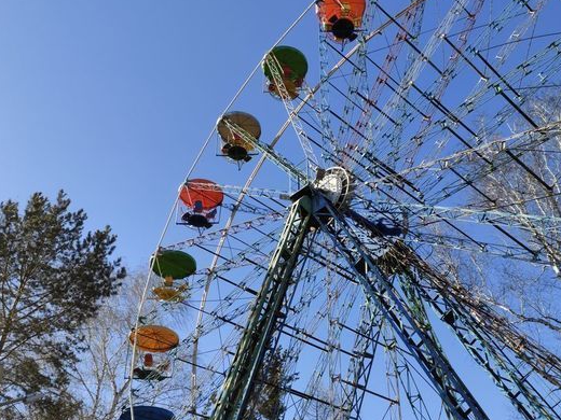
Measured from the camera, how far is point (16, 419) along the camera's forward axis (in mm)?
17142

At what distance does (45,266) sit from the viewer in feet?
52.5

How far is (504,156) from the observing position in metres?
10.0

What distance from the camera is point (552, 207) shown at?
12.6m

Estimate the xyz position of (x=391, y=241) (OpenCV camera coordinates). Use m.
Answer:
(1.95, 0.56, 11.19)

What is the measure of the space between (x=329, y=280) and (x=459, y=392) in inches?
178

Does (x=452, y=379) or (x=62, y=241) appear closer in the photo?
(x=452, y=379)

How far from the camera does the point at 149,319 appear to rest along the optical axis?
50.9 feet

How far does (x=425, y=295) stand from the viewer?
10596 millimetres

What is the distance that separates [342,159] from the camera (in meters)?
11.8

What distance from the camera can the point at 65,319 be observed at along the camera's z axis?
15828 mm

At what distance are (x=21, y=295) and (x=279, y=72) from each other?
8.30 m

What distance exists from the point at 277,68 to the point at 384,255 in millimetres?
4764

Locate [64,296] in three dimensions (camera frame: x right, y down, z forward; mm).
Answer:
(-5390, 2170, 15912)

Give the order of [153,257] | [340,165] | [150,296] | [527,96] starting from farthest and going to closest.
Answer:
[150,296], [153,257], [340,165], [527,96]

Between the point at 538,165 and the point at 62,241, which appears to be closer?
the point at 538,165

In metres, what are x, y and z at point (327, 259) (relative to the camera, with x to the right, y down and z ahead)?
(0.86, 0.90, 11.67)

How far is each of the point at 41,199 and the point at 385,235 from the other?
1002 centimetres

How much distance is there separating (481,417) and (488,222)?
289 cm

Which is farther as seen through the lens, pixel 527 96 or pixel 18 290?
pixel 18 290

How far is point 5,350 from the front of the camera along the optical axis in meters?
15.1

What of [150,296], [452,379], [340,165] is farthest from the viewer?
[150,296]

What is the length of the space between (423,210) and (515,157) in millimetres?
1546
